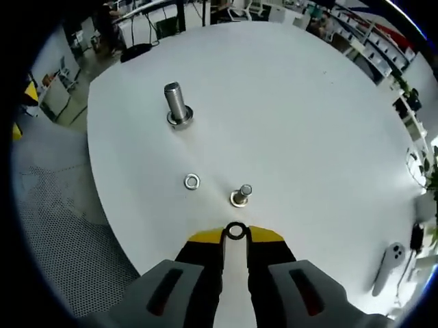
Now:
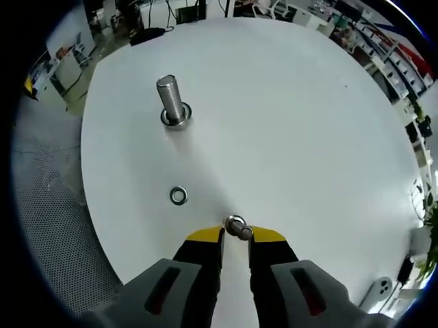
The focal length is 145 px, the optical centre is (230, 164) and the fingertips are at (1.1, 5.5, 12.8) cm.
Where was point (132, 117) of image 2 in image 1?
[138, 123]
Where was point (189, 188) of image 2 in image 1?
[199, 175]
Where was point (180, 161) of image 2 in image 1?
[188, 154]
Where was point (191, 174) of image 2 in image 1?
[199, 163]
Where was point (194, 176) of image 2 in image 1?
[202, 165]
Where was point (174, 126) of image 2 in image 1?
[179, 125]
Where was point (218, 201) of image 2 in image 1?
[225, 187]
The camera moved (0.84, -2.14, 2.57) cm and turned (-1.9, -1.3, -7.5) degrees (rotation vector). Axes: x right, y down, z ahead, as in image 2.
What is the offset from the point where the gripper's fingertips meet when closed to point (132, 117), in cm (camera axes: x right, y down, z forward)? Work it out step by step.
Same point in image 1: (138, 123)
Lens distortion: too large to triangulate
Estimated depth: about 16.2 cm
Right of the camera: about -13.7 cm
Down from the camera: about -6.5 cm
From the fingertips = (right, down, depth) - fingertips = (-13.7, -6.5, 16.2) - (1.1, 5.5, 12.8) = (-14.8, -12.0, 3.4) cm
Between the fingers? no
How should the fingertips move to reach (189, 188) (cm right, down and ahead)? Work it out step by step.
Same point in image 1: (199, 175)
Lens distortion: small
With the camera's turn undone = (199, 175) rotated by (1.9, 1.3, 7.5) degrees = (202, 166)
Parallax in y = 166 - 188 = -22 px
Pixels from centre = 166 - 164 = 2 px
Depth = (focal length * move down - pixels from centre * move ahead) / parallax = (145 * (-2.14) - 2 * 2.57) / (-22) = (-310.3 - 5.14) / (-22) = -315.44 / (-22) = 14.3 cm
Right of the camera: about -4.2 cm
Down from the camera: about 2.5 cm
From the fingertips = (right, down, depth) - fingertips = (-4.2, 2.5, 14.3) - (1.1, 5.5, 12.8) = (-5.3, -3.0, 1.5) cm
Between the fingers? no
